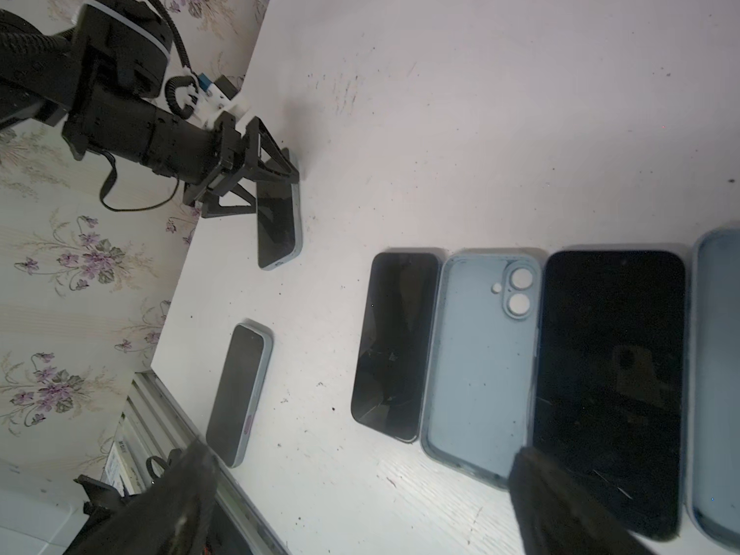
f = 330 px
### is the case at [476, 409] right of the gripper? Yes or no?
Yes.

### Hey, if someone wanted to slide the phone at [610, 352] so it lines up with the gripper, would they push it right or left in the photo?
left

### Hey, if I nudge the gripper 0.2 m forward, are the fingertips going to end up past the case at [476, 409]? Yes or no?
Yes.

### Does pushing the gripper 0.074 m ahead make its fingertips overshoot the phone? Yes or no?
No.

